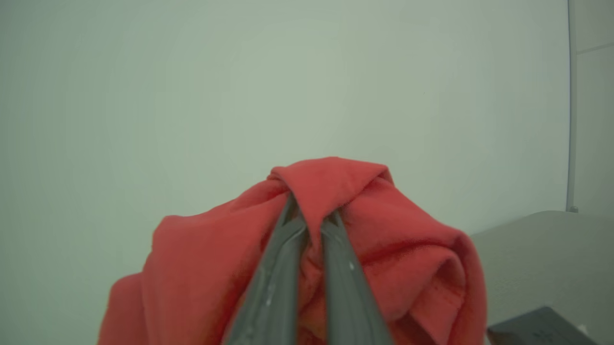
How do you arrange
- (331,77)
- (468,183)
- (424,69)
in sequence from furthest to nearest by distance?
(468,183), (424,69), (331,77)

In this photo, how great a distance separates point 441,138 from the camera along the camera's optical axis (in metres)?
0.830

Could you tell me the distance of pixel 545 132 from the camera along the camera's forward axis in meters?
1.045

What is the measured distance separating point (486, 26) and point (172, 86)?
1.110 metres

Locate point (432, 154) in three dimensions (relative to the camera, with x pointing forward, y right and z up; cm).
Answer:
(82.6, 44.7, 9.8)

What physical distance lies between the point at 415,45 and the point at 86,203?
1.003m

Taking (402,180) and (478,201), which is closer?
(402,180)

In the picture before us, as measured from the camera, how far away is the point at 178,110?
1.698 feet

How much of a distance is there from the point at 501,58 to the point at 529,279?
2.767 ft

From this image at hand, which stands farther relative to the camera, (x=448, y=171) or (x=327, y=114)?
(x=448, y=171)

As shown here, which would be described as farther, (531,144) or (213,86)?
(531,144)

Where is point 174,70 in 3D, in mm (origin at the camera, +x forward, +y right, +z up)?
(508, -304, 253)

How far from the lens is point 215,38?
537 mm

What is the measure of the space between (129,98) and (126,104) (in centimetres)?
1.4

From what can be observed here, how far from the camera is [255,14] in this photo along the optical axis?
567mm

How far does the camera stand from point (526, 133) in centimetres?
100.1

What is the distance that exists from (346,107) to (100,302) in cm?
77.8

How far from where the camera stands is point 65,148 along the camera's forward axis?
0.438 metres

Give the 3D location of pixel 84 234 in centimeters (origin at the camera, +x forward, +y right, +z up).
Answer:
(45.9, -47.3, -11.1)

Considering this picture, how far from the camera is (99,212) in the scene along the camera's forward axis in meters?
0.468

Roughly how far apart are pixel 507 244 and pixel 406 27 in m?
0.806

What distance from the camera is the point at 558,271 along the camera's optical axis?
565 millimetres

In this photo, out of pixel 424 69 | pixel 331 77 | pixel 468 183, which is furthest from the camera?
pixel 468 183
